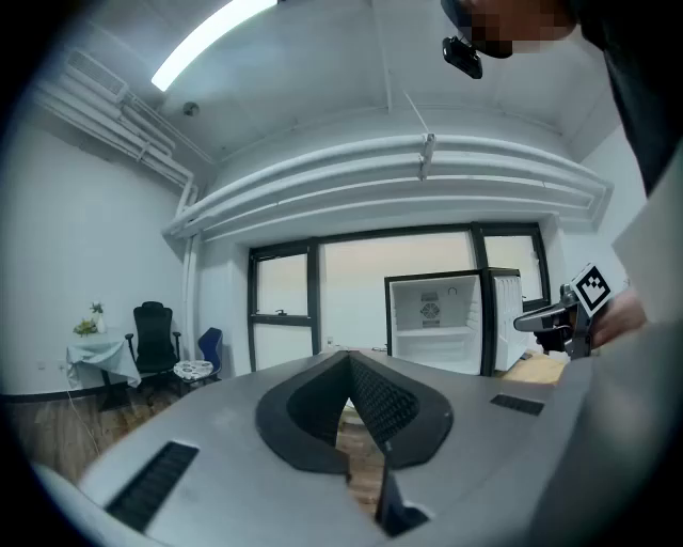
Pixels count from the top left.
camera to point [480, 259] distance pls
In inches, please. 49.5 in
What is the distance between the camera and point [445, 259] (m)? 1.380 m
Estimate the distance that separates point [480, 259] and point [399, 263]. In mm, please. 800 mm
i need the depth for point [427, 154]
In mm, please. 796 mm
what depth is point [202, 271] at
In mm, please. 1806 mm
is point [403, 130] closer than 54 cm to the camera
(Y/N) N
